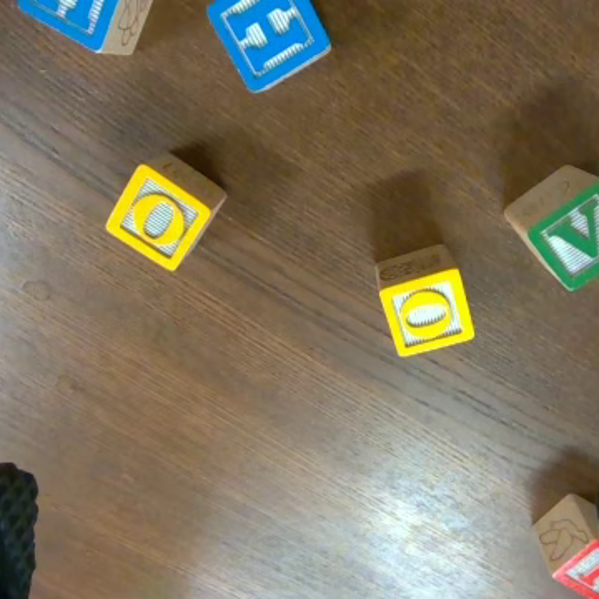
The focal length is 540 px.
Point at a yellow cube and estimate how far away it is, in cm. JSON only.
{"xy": [420, 280], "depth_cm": 19.9}
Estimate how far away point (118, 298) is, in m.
0.246
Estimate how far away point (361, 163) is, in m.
0.213
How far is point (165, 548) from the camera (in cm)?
30.7
